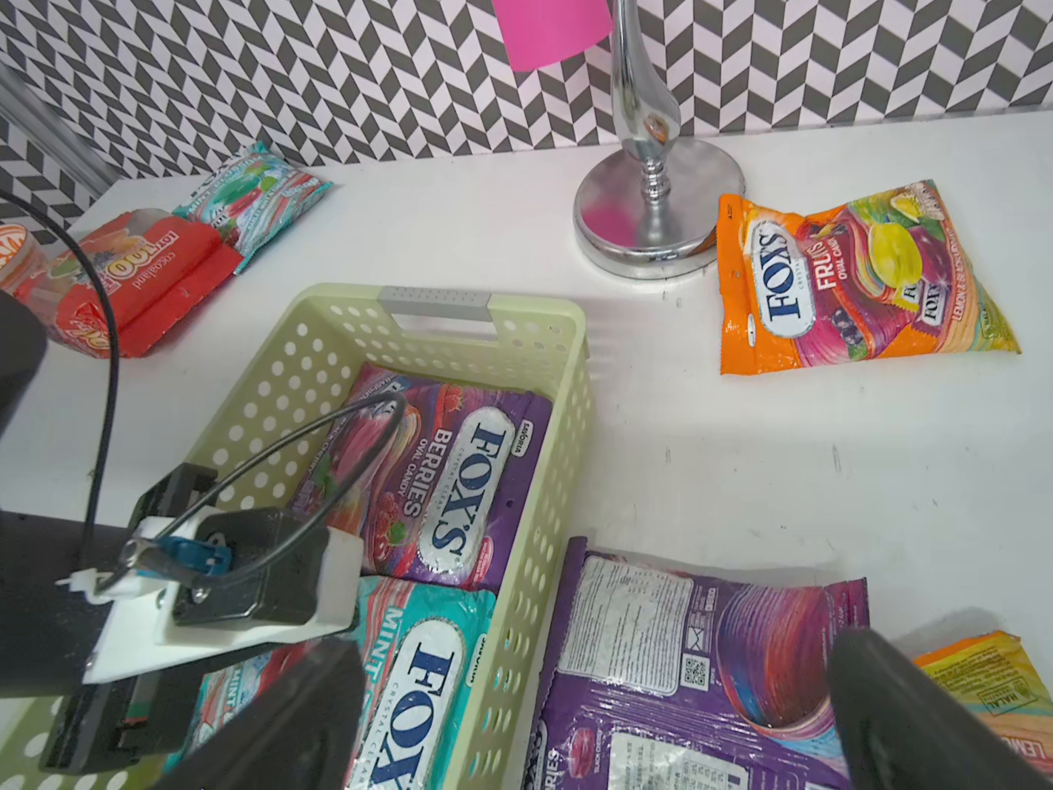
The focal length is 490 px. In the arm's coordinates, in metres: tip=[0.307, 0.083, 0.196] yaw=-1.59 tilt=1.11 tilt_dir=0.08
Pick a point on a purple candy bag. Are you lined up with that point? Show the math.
Purple candy bag: pixel (683, 692)
Where the gripper would land if lowered straight down: (646, 718)
Gap right in the picture ≈ 0.018 m
Gap up in the picture ≈ 0.009 m
Picture right, in the arm's axes = (cos(yaw), sin(yaw)) = (cos(-1.59), sin(-1.59)) = (-0.019, -1.000)
Picture up, in the arm's axes = (-sin(yaw), cos(yaw)) = (1.000, -0.019)
Move = gap right · picture right + gap up · picture up = 0.018 · (-0.019, -1.000) + 0.009 · (1.000, -0.019) = (0.009, -0.018) m
New position = tip + move = (0.307, 0.083) + (0.009, -0.018) = (0.316, 0.065) m
Distance to move = √(0.009² + (-0.018)²) = 0.02012 m
Lined up (within 0.02 m)? 0.02012 ≥ 0.02, so no
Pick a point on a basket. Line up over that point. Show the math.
Basket: pixel (456, 335)
Where the gripper would land if lowered straight down: (646, 718)
Gap right in the picture ≈ -0.107 m
Gap up in the picture ≈ 0.198 m
Picture right, in the arm's axes = (cos(yaw), sin(yaw)) = (cos(-1.59), sin(-1.59)) = (-0.019, -1.000)
Picture up, in the arm's axes = (-sin(yaw), cos(yaw)) = (1.000, -0.019)
Move = gap right · picture right + gap up · picture up = -0.107 · (-0.019, -1.000) + 0.198 · (1.000, -0.019) = (0.200, 0.103) m
New position = tip + move = (0.307, 0.083) + (0.200, 0.103) = (0.507, 0.186) m
Distance to move = √(0.200² + 0.103²) = 0.225 m
Lined up before the move (within 0.02 m)? 0.225 ≥ 0.02, so no
